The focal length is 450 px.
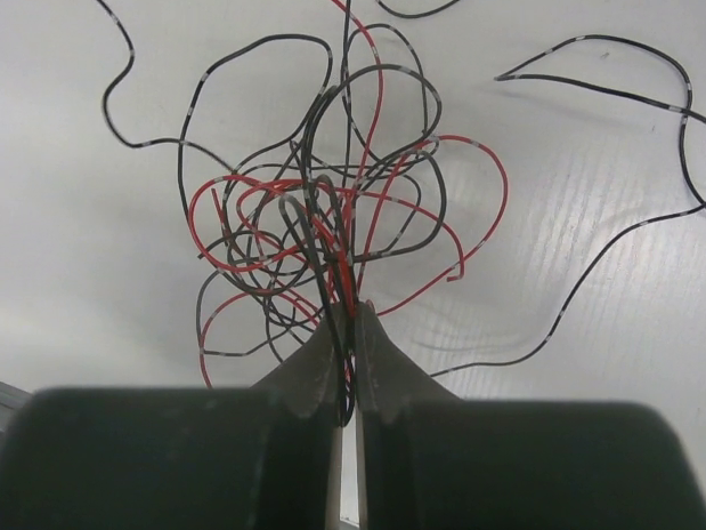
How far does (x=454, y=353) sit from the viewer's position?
230 mm

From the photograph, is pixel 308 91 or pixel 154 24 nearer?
pixel 308 91

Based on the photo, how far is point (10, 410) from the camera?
33.5 centimetres

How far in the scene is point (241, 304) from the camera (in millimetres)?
262

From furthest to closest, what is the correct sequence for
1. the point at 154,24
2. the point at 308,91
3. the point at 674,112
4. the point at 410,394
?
the point at 154,24, the point at 308,91, the point at 674,112, the point at 410,394

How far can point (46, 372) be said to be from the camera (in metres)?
0.32

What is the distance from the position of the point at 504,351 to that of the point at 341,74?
16.3 cm

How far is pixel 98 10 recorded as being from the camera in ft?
0.87

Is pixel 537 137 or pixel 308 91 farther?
pixel 308 91

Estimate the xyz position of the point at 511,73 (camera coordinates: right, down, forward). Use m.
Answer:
(0.074, -0.089, 0.206)

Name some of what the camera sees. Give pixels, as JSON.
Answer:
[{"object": "cables", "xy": [329, 239]}]

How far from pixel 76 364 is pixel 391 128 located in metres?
0.27

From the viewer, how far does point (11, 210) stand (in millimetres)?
304

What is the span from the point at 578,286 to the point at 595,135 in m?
0.07

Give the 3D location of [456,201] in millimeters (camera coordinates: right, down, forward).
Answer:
(51, -32, 220)

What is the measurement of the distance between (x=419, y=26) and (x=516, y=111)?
63 mm

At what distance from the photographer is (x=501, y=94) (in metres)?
0.21

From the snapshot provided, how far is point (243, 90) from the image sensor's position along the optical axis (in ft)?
0.80
